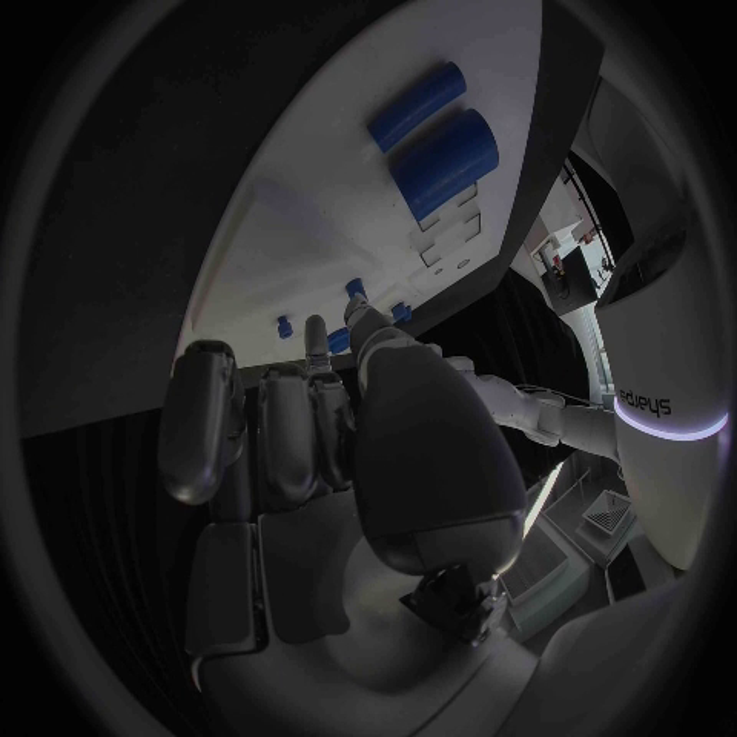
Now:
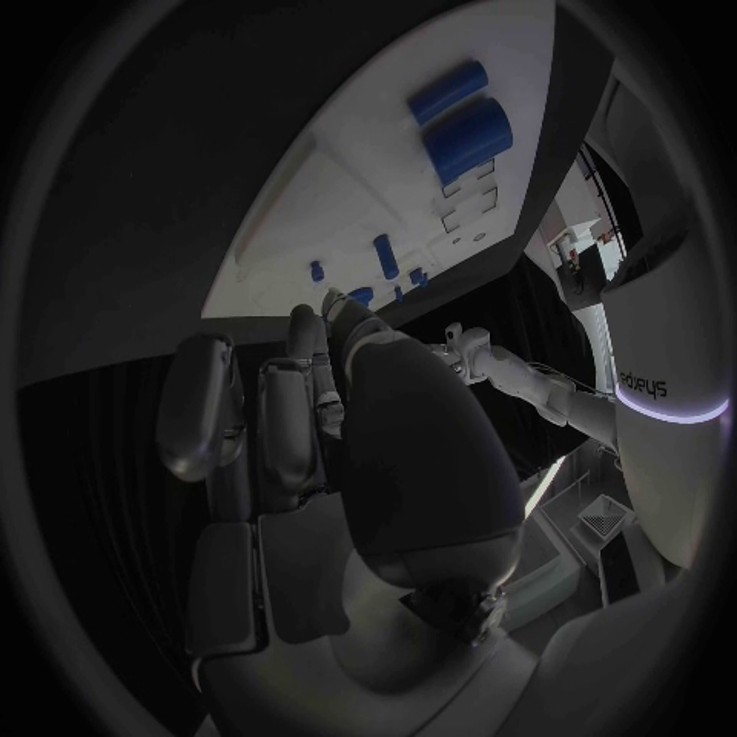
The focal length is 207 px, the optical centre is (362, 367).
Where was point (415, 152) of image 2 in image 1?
[383, 185]
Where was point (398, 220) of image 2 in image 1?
[371, 261]
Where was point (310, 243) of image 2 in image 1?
[273, 299]
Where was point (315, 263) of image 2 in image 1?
[282, 318]
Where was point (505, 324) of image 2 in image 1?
[494, 339]
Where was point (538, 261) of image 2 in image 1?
[523, 273]
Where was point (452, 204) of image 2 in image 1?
[431, 237]
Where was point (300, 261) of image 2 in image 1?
[264, 319]
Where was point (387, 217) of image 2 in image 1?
[358, 260]
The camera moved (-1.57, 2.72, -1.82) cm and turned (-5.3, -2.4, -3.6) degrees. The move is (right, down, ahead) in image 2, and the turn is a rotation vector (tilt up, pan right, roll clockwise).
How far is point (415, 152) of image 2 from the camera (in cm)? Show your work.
Match in image 1: (383, 185)
Lens distortion: too large to triangulate
Depth ≈ 12.3 cm
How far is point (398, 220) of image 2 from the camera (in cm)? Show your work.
Match in image 1: (371, 261)
Lens distortion: too large to triangulate
Depth ≈ 18.7 cm
